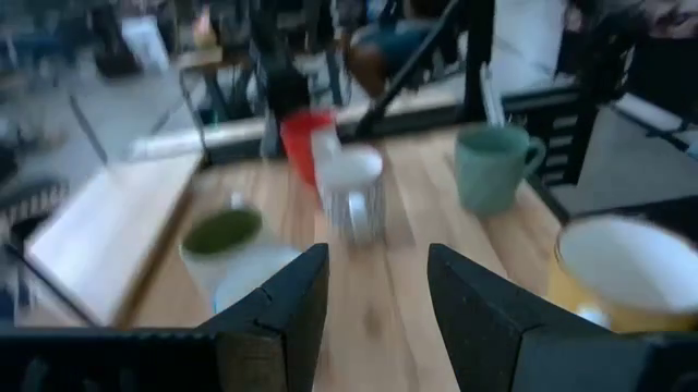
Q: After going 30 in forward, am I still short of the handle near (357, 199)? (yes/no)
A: No
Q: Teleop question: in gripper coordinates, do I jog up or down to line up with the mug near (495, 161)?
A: Down
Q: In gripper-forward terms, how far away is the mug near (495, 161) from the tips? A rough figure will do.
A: 30 cm
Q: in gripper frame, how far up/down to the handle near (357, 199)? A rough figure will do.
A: 8 cm down
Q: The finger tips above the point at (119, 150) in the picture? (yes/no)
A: No
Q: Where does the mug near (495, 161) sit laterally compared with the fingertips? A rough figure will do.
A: 16 cm right
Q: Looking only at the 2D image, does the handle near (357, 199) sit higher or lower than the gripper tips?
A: Higher
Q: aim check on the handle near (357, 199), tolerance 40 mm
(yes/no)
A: No
